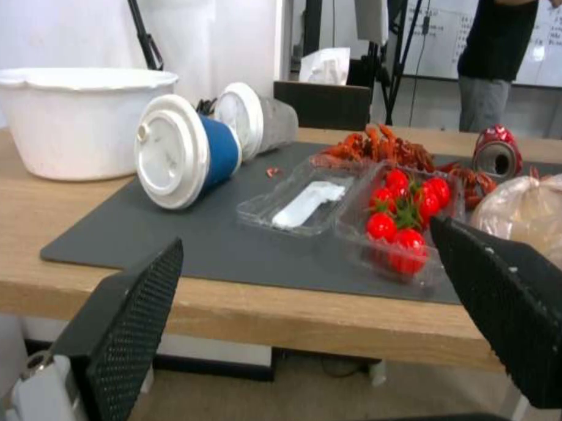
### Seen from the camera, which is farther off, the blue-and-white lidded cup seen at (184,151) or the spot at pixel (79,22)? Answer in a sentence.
Between the blue-and-white lidded cup seen at (184,151) and the spot at pixel (79,22), the one lying at greater depth is the spot at pixel (79,22).

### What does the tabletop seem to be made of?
Light-colored wood

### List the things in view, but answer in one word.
Tub/cups/mat/tomatoes/crayfish/can/bag/gripper

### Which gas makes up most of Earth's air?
Nitrogen

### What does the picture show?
A gripper faces a wooden table holding a large white tub, cups lying on their sides, a plastic container of tomatoes, crayfish and a red can on a dark mat.

